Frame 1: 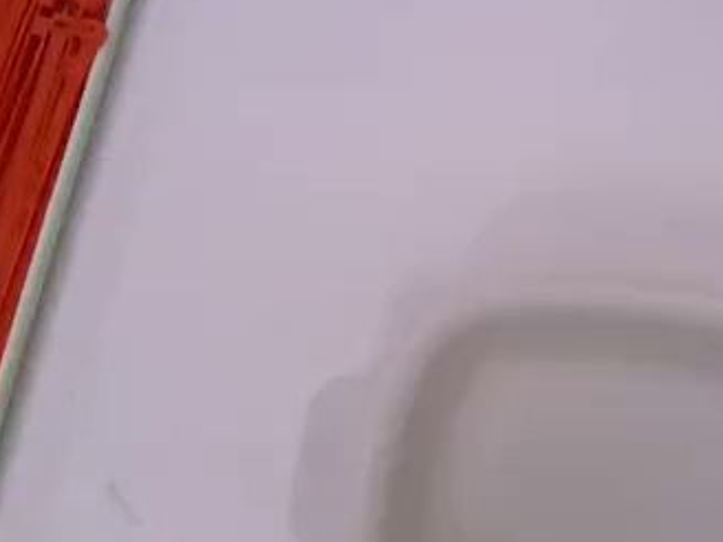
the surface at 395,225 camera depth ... 33.7 centimetres.
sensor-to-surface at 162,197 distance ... 35.5 centimetres.
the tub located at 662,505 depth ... 29.1 centimetres.
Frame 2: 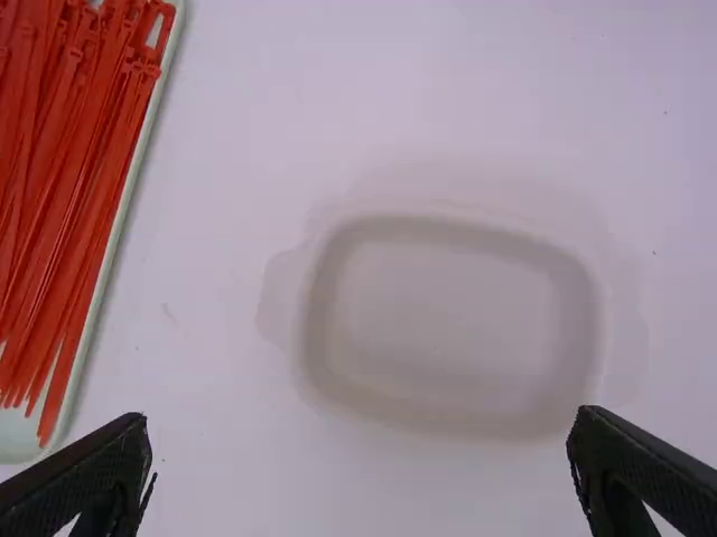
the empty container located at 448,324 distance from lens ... 30.9 centimetres.
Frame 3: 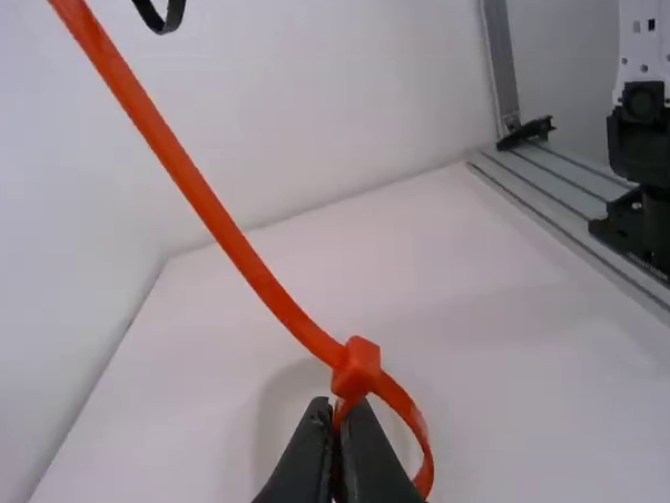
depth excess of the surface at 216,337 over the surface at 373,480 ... 56.1 centimetres.
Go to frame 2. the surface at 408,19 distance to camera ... 33.6 centimetres.
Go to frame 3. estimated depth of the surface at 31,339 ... 55.6 centimetres.
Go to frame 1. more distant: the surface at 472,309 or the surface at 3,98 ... The surface at 3,98.
